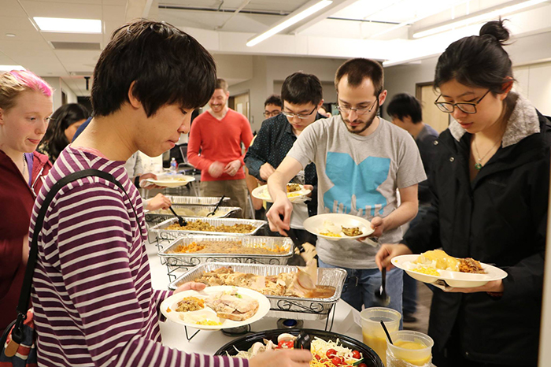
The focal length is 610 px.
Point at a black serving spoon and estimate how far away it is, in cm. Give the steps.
Position in the image: (382, 291)
Edges: (382, 305), (383, 268)
Span in pixels = sqrt((383 - 382)^2 + (305 - 268)^2) = 37 px
Physical span: about 10.0 cm
Distance from the camera = focal length * physical span / span in pixels = 610 * 10.0 / 37 = 164.9 cm
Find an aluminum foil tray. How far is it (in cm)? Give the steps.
Position in the image: (275, 300)
Edges: (176, 278), (338, 298)
Span in pixels = sqrt((338 - 176)^2 + (298 - 278)^2) = 163 px
Physical span: about 43.4 cm
Distance from the camera = focal length * physical span / span in pixels = 610 * 43.4 / 163 = 162.4 cm
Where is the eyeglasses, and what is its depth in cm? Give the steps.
Position in the image: (460, 105)
Edges: (437, 106), (489, 92)
Span in pixels = sqrt((489 - 437)^2 + (106 - 92)^2) = 54 px
Physical span: about 14.2 cm
Distance from the camera = focal length * physical span / span in pixels = 610 * 14.2 / 54 = 160.4 cm
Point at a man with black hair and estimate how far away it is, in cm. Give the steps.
Position in the image: (356, 181)
Edges: (351, 61), (360, 309)
Span in pixels = sqrt((360 - 351)^2 + (309 - 61)^2) = 248 px
Physical span: about 85.1 cm
Distance from the camera = focal length * physical span / span in pixels = 610 * 85.1 / 248 = 209.3 cm
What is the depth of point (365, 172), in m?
2.084
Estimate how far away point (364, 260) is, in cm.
207.2
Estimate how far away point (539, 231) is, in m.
1.543
